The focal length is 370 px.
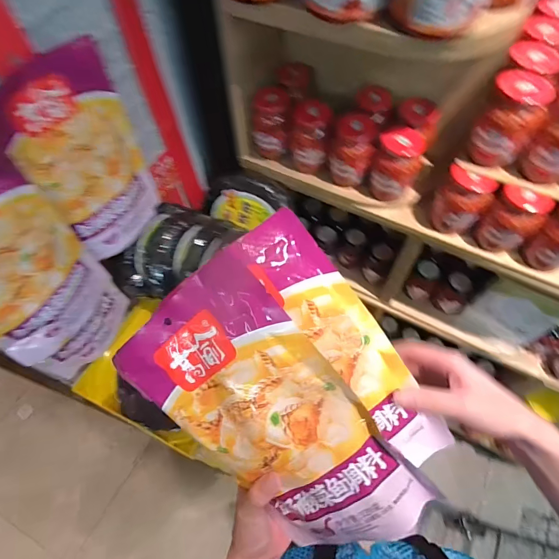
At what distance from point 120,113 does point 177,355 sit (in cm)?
40.4

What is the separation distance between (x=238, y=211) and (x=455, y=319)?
58.6 cm

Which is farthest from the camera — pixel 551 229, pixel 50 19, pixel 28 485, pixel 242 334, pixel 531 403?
pixel 28 485

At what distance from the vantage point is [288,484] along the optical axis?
343 millimetres

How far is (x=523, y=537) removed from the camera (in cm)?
92.2

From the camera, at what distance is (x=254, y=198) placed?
30.86 inches

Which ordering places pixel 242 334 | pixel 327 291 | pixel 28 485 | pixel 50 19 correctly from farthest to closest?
pixel 28 485 > pixel 50 19 > pixel 327 291 > pixel 242 334

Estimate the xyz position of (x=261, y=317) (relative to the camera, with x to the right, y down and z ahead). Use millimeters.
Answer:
(-15, 32, 307)

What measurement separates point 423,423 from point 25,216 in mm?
539

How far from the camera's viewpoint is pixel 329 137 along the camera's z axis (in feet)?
2.18

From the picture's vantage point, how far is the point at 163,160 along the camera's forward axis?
74.1 cm

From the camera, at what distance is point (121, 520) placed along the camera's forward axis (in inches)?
53.92

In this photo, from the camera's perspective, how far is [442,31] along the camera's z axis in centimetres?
43.3

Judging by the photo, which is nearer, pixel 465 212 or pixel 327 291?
pixel 327 291

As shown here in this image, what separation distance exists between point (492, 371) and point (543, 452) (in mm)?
789

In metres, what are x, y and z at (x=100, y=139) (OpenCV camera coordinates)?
(-0.260, -0.204, 0.535)

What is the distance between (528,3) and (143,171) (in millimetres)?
609

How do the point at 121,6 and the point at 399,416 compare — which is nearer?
the point at 399,416

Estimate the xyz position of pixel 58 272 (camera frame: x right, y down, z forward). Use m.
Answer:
(-0.327, -0.010, 0.544)

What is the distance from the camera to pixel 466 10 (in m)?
0.41

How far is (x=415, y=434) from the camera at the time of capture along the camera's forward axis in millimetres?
380

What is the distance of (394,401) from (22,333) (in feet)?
1.69
